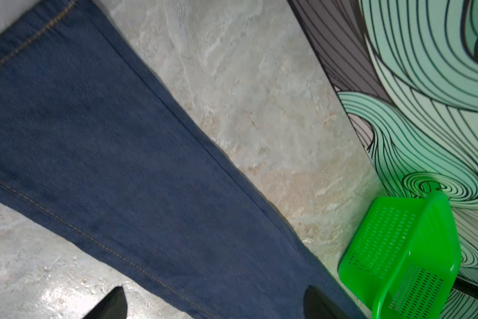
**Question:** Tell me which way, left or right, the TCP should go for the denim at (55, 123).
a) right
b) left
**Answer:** b) left

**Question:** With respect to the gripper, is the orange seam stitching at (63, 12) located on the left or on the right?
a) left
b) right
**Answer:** a) left

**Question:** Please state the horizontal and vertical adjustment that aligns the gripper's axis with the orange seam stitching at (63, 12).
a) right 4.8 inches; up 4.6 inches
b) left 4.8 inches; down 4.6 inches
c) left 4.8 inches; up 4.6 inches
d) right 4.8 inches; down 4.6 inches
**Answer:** c) left 4.8 inches; up 4.6 inches

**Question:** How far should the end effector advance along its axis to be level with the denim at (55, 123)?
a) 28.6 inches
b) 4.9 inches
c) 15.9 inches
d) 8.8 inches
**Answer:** b) 4.9 inches

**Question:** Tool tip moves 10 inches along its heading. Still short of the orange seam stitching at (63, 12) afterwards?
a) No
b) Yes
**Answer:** a) No

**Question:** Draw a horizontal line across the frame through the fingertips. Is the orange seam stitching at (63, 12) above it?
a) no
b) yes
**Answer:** b) yes

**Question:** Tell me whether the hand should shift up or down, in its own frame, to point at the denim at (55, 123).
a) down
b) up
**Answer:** b) up

